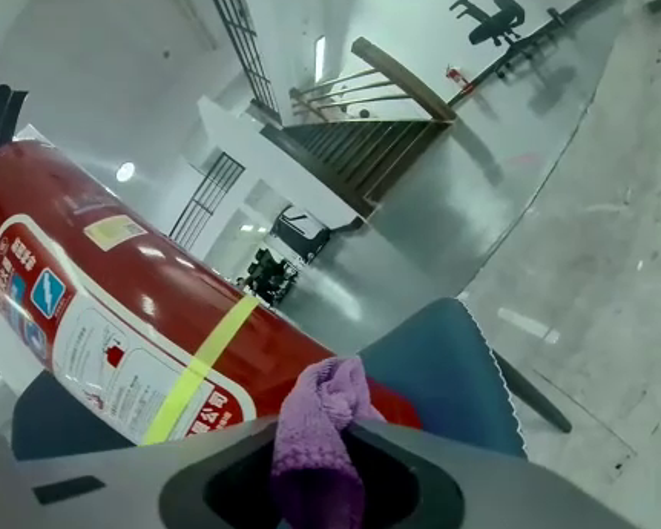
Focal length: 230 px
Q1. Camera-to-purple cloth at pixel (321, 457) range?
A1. The purple cloth at pixel (321, 457) appears at a camera distance of 0.06 m.

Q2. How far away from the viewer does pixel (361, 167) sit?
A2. Pixel (361, 167) lies at roughly 2.57 m from the camera.

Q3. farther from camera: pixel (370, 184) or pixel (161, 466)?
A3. Looking at pixel (370, 184) and pixel (161, 466), the one further back is pixel (370, 184).

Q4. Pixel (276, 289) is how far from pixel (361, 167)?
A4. In the real scene, pixel (361, 167) and pixel (276, 289) are separated by 2.78 m, point to point.

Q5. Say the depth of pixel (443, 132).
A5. Relative to the camera, pixel (443, 132) sits at a depth of 2.07 m.

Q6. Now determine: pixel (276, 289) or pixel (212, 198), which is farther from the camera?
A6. Looking at pixel (276, 289) and pixel (212, 198), the one further back is pixel (212, 198).

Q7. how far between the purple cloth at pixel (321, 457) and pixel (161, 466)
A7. The distance from the purple cloth at pixel (321, 457) to pixel (161, 466) is 0.05 m.

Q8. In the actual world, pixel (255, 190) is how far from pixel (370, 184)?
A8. The distance from pixel (255, 190) to pixel (370, 184) is 4.13 m.

